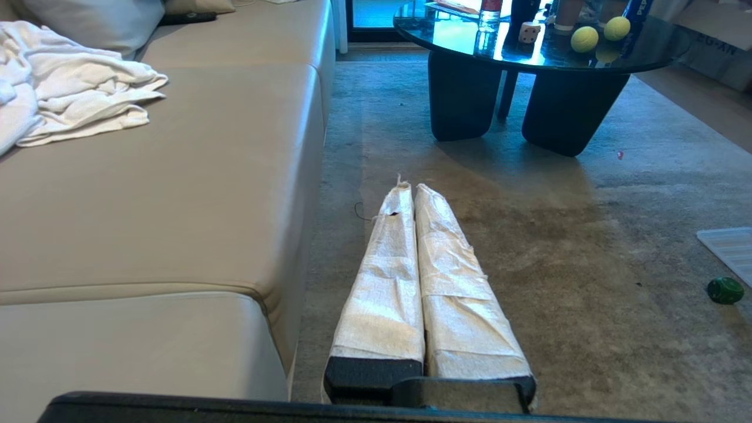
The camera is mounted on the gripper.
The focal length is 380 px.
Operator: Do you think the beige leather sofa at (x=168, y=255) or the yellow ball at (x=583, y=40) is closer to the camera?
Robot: beige leather sofa
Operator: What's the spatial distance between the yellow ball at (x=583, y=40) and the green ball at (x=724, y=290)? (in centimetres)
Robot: 72.5
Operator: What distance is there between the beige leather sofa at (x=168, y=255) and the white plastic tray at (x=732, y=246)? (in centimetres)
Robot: 142.1
